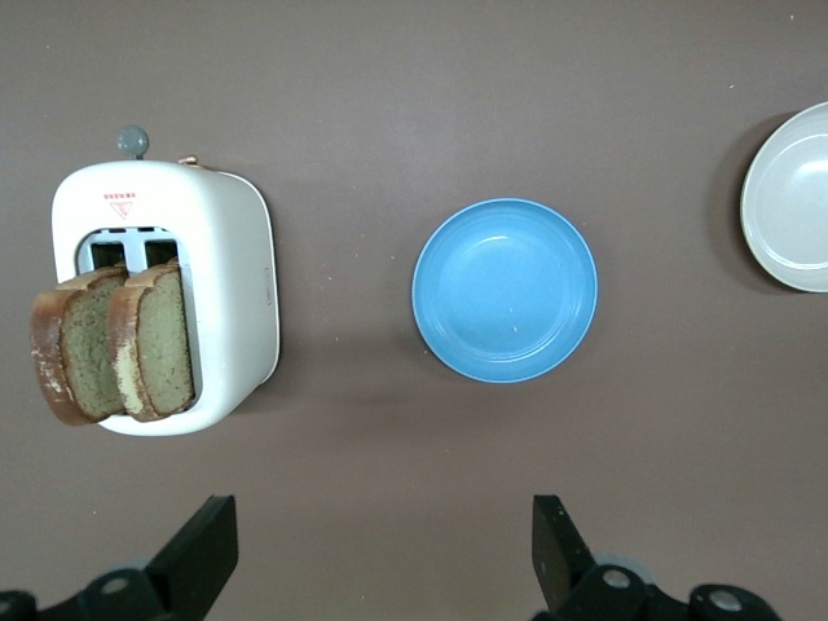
- Estimate the camera's range to the blue plate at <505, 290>. Use inches. Digits only.
= 21.7
- The gripper should point straight at the bread slice at <70, 348>. How far must it move in each in-plane direction (inches)?
= left by 8.7 and up by 1.0
- The gripper should point straight at the blue plate. How far must it move in each in-plane direction (inches)?
= right by 4.1 and up by 2.2
